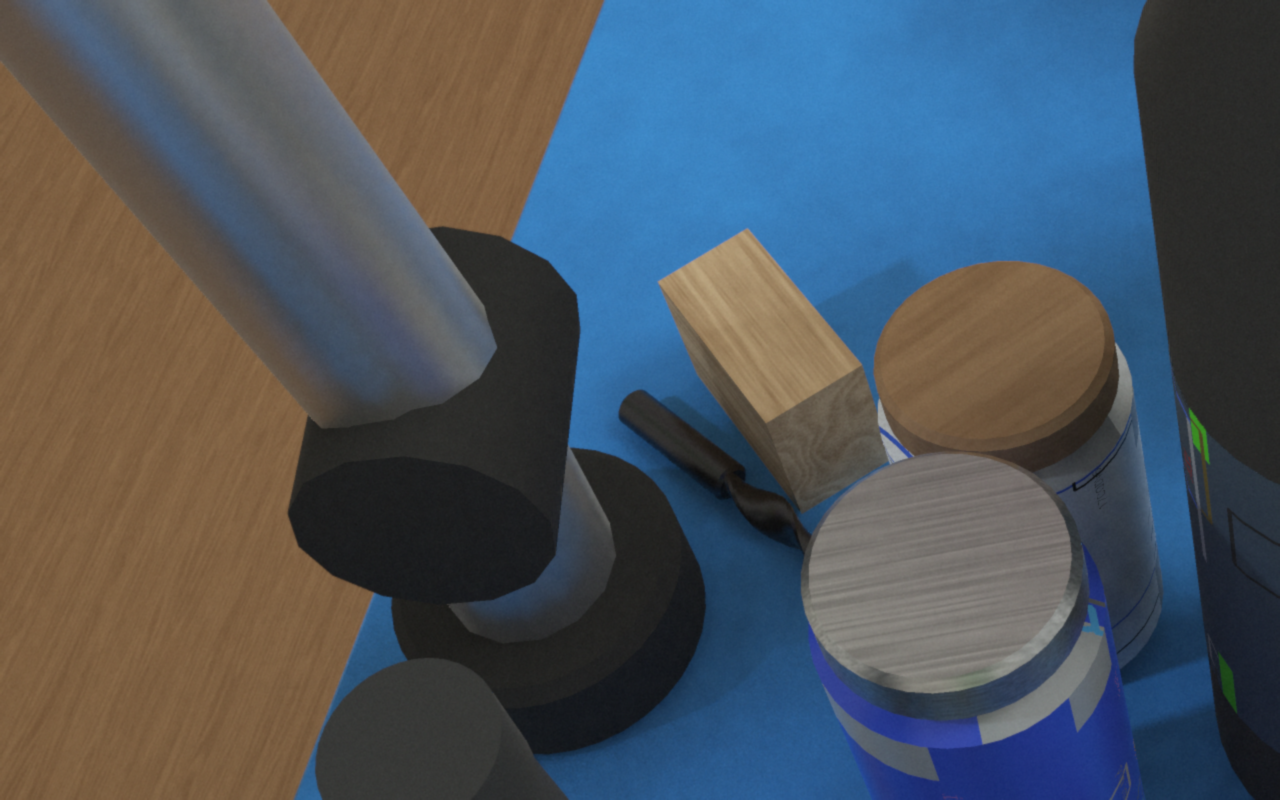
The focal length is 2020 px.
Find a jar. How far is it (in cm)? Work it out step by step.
Pixel: (967, 637)
Edge pixels: (816, 669), (1107, 612)
Span in the image = sqrt((1107 - 816)^2 + (669 - 612)^2) = 297 px
Physical span ≈ 5.9 cm
Depth = focal length * physical span / span in the image = 2020 * 5.9 / 297 = 40.1 cm
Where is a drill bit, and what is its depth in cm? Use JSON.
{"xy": [712, 468], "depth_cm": 59.8}
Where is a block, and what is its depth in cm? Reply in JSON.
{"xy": [776, 369], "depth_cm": 57.0}
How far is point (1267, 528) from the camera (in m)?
0.39
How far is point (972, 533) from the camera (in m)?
0.40
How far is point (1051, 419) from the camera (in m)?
0.45
